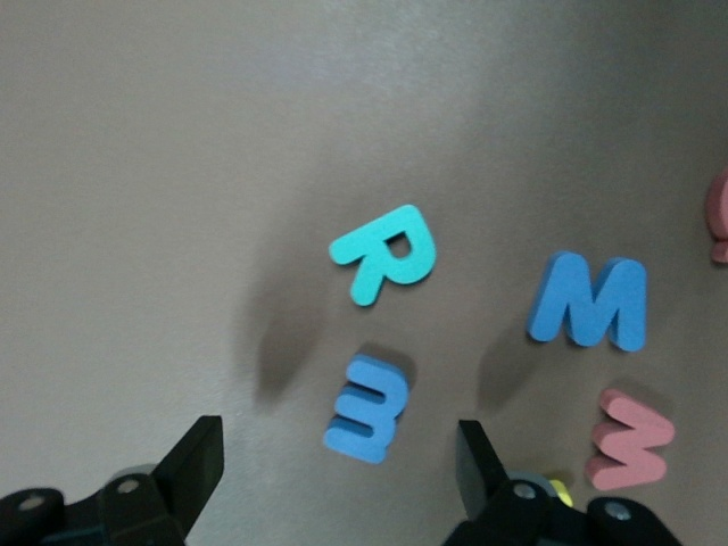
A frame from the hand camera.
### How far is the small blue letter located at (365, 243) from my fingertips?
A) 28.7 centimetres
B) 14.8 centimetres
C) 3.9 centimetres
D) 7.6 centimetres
D

